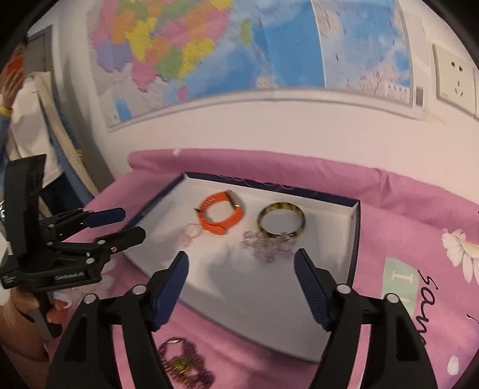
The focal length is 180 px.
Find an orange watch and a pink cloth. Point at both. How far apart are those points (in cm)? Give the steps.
Orange watch: pixel (220, 227), depth ≈ 22.5 cm
Pink cloth: pixel (391, 226), depth ≈ 17.6 cm
Gap in the image plane ≈ 21.9 cm
Depth gap = 22.5 − 17.6 = 4.9 cm
Straight-line distance = √(gap in the image plane² + depth gap²) = √(21.9² + 4.9²) = 22.4 cm
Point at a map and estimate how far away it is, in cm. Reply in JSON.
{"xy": [188, 57], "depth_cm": 25.0}
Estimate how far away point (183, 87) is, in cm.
30.4
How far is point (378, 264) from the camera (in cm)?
15.6
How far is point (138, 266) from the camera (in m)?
0.204
